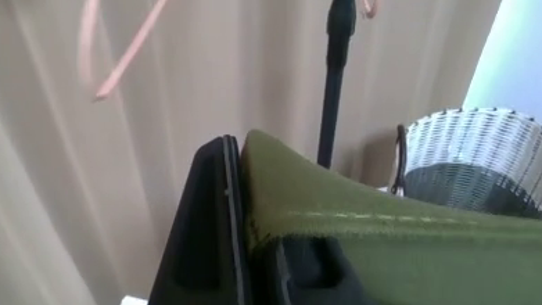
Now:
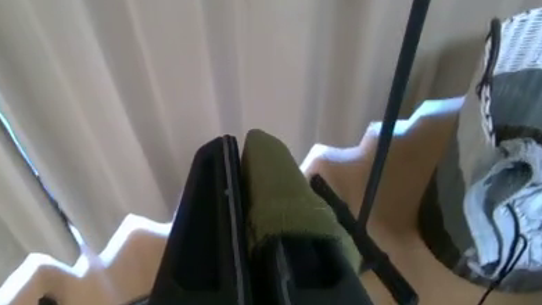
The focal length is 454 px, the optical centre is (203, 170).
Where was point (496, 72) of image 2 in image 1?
[410, 169]
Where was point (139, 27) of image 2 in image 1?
[65, 142]
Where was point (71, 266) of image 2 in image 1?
out of view
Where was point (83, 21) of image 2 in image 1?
[6, 142]
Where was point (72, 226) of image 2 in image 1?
out of view
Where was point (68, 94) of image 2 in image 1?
out of view
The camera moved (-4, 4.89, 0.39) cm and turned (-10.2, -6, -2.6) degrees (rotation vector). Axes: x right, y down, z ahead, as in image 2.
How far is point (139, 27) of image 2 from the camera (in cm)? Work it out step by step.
Same point in image 1: (65, 142)
Lens distortion: small
With the camera's turn undone = (65, 142) rotated by (10.2, 6, 2.6) degrees = (116, 56)
Shift in y = 56 − 27 = 29 px
Pixels from centre = 56 − 170 = -114 px
Depth = (focal length × move down − pixels from centre × move ahead) ÷ shift = (454 × 4.89 − (-114) × 0.39) ÷ 29 = (2220.06 − (-44.46)) ÷ 29 = 2264.52 ÷ 29 = 78.1 cm
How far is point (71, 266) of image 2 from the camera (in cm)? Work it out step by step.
Same point in image 1: out of view, so can't triangulate
Depth by eye ≈ 112.4 cm
